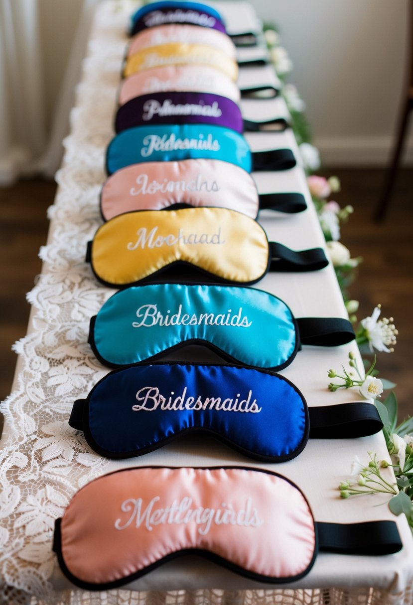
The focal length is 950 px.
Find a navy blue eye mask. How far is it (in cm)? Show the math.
Position in the image: (209, 409)
Edges: (73, 405), (379, 419)
Size in pixels = √((379 - 73)² + (419 - 405)²) = 306 px
Actual size ≈ 28.1 cm
Distance from the camera = focal length × actual size / size in pixels = 950 × 28.1 / 306 = 87.2 cm
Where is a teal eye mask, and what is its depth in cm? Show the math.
Position in the image: (207, 325)
Edges: (90, 322), (352, 331)
Size in pixels = √((352 - 90)² + (331 - 322)²) = 262 px
Actual size ≈ 26.4 cm
Distance from the camera = focal length × actual size / size in pixels = 950 × 26.4 / 262 = 95.7 cm
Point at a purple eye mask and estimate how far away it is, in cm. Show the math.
Position in the image: (189, 112)
Edges: (118, 108), (284, 118)
Size in pixels = √((284 - 118)² + (118 - 108)²) = 166 px
Actual size ≈ 22.5 cm
Distance from the camera = focal length × actual size / size in pixels = 950 × 22.5 / 166 = 128.8 cm
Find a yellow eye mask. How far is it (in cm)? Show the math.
Position in the image: (191, 247)
Edges: (87, 246), (324, 252)
Size in pixels = √((324 - 87)² + (252 - 246)²) = 237 px
Actual size ≈ 26.0 cm
Distance from the camera = focal length × actual size / size in pixels = 950 × 26.0 / 237 = 104.2 cm
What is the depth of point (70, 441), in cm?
88.4
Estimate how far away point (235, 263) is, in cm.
103.7
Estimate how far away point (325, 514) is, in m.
0.83
